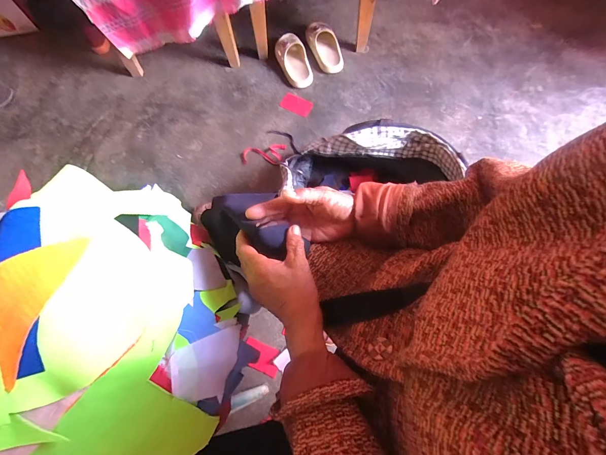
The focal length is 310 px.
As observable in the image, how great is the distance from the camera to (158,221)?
0.38 m

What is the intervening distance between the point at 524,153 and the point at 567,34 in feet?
1.79

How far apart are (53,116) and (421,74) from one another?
1.25 metres

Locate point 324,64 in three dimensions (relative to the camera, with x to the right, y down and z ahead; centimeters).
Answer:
(7.2, -55.7, 104.2)

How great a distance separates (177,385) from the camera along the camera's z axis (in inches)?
11.56

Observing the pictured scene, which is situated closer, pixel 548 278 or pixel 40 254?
pixel 548 278

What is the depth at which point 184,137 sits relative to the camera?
3.247ft

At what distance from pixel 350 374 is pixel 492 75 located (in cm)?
112.2

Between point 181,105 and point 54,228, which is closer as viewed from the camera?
point 54,228

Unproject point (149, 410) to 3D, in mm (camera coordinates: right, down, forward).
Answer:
(-143, 171, 285)

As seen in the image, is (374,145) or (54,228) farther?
(374,145)

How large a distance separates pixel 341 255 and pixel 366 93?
31.62 inches

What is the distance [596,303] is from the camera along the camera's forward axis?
0.14m

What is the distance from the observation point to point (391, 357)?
0.30m

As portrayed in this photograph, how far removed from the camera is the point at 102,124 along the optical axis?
1014 millimetres

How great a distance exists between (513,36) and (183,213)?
4.256 ft

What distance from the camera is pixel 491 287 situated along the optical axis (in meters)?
0.22

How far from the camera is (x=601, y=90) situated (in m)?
1.00

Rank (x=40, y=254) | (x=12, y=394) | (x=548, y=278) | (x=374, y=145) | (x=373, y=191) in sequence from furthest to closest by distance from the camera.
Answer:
(x=374, y=145)
(x=373, y=191)
(x=40, y=254)
(x=12, y=394)
(x=548, y=278)

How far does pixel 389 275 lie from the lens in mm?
354

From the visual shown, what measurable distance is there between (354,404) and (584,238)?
230mm

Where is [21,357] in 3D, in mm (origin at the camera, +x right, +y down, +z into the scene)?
(-214, 99, 233)

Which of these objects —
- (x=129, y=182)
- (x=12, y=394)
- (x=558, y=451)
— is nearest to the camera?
(x=558, y=451)
